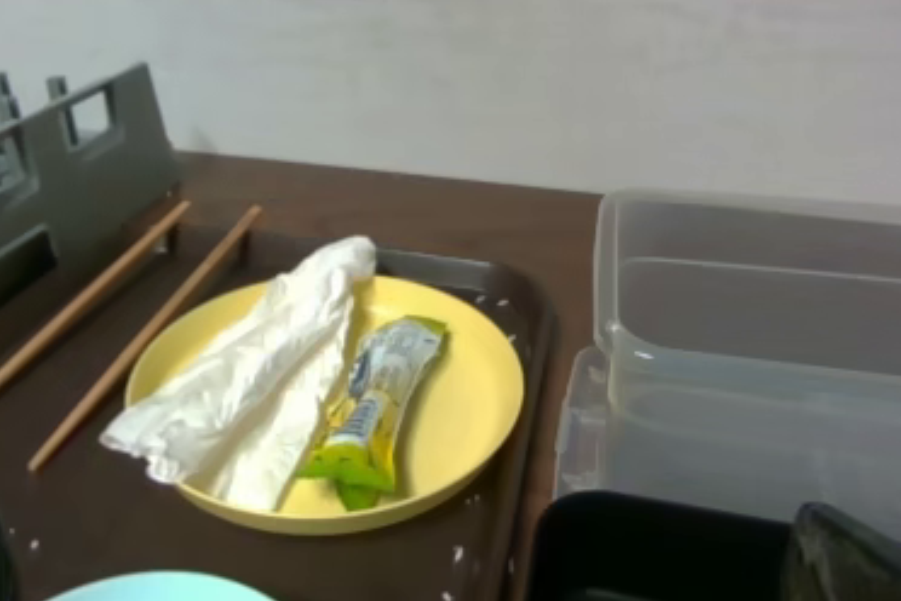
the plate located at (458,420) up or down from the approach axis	down
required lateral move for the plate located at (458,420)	right
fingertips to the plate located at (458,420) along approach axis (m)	0.230
